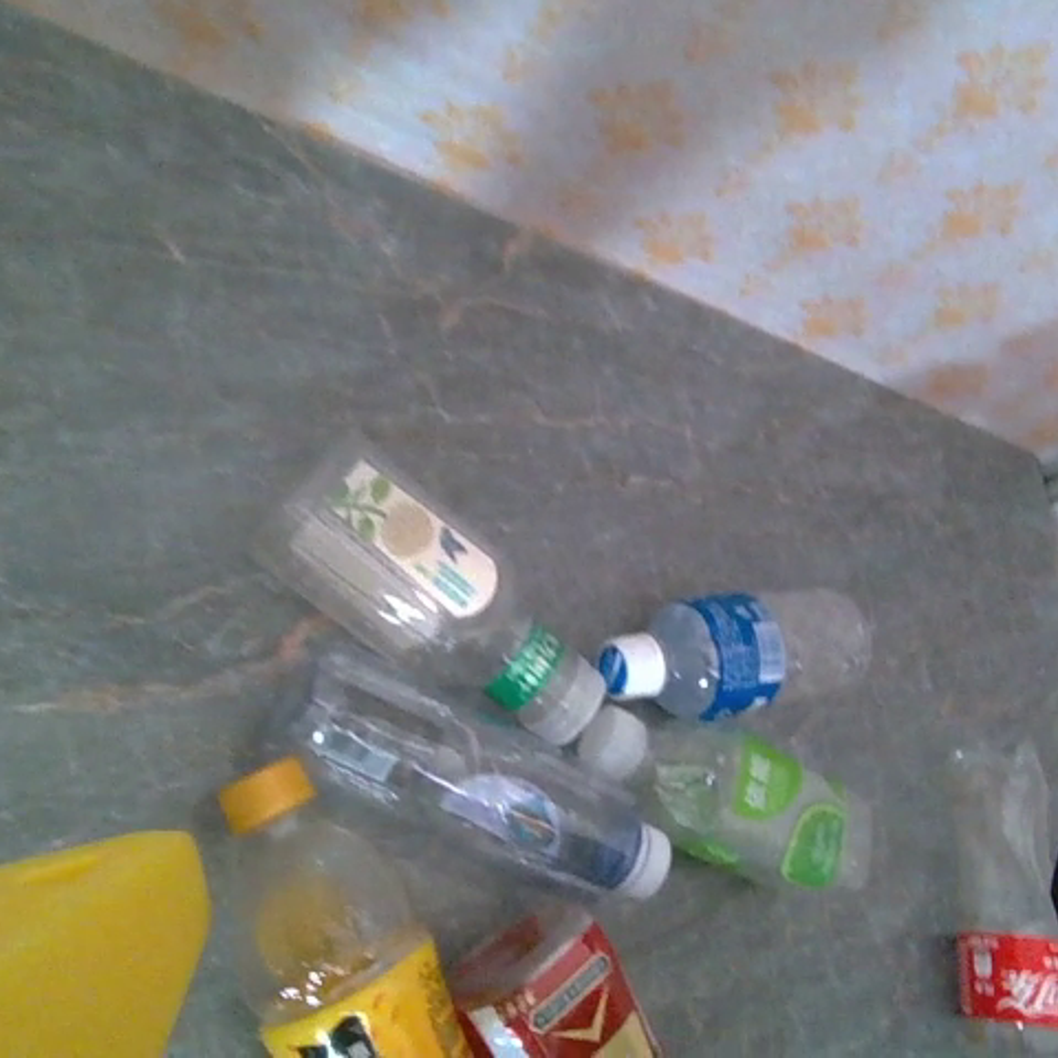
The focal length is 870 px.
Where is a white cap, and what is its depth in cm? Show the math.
Location: (633, 671)
Opposite edges: (628, 636), (636, 698)
Apparent size = √((636 - 628)² + (698 - 636)²) = 63 px
Physical size ≈ 2.9 cm
Distance from the camera = focal length · physical size / apparent size = 870 · 2.9 / 63 = 40.0 cm
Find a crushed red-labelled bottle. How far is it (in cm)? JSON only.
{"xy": [541, 990], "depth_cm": 31.4}
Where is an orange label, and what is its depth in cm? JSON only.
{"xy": [397, 1015], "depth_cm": 28.8}
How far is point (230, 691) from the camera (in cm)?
35.0
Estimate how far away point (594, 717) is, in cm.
40.2
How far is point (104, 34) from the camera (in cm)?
41.3
